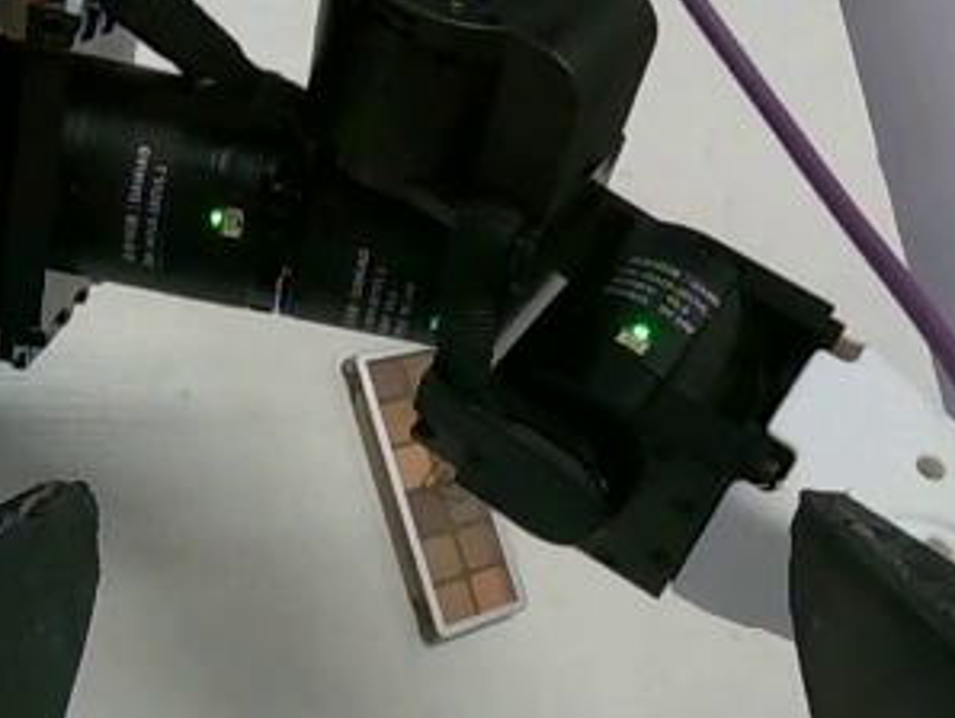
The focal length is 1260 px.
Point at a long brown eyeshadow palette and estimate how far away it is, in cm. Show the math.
Position in the image: (453, 552)
Edge pixels: (378, 357), (479, 627)
Size in the image = √((479 - 378)² + (627 - 357)²) = 288 px
True size ≈ 12.8 cm
Depth = focal length · true size / size in the image = 1260 · 12.8 / 288 = 56.0 cm
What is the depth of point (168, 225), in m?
0.28
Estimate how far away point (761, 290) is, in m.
0.31
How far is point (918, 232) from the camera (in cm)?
88.3
